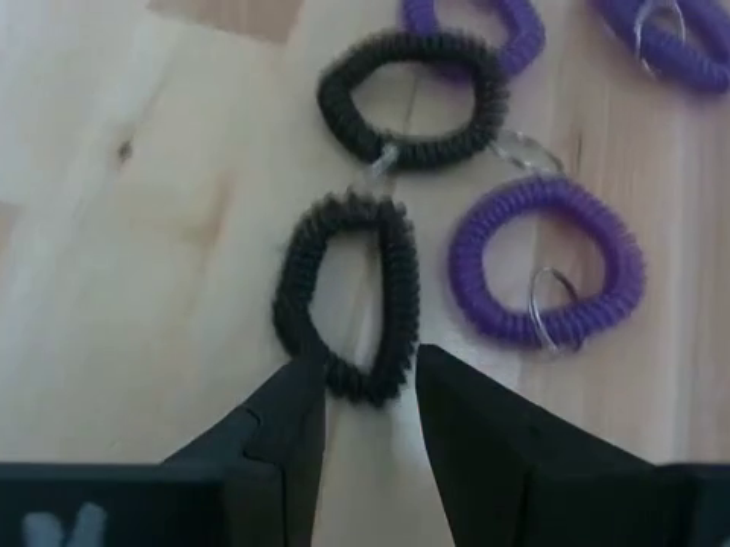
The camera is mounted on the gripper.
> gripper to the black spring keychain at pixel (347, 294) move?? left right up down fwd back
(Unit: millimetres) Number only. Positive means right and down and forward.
-4, -5, 28
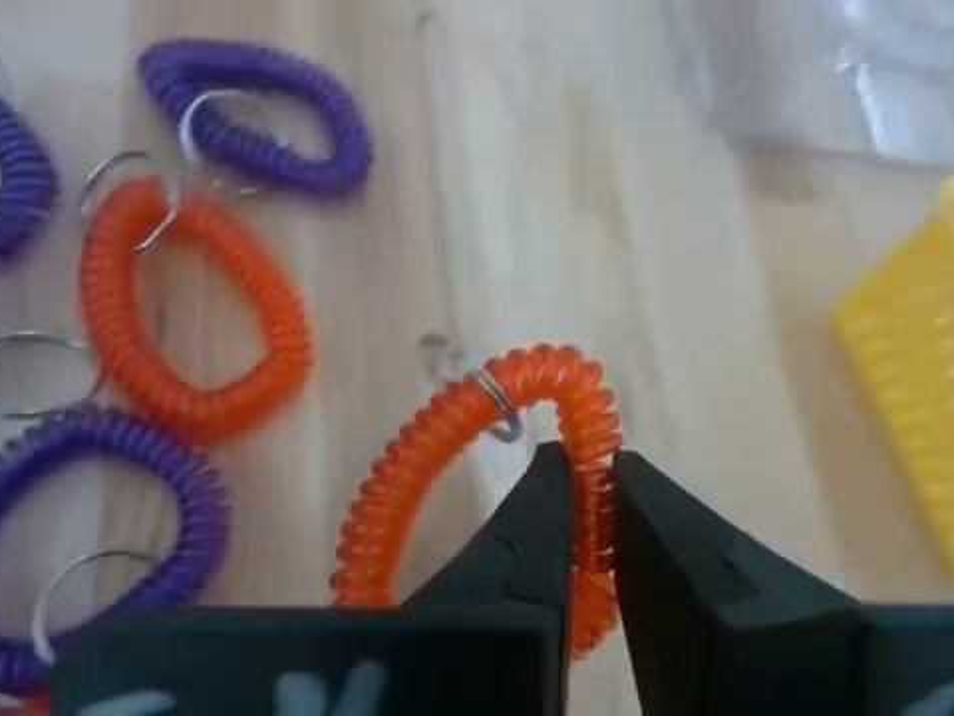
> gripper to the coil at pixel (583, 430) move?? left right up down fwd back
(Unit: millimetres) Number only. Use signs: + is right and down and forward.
-1, -8, -1
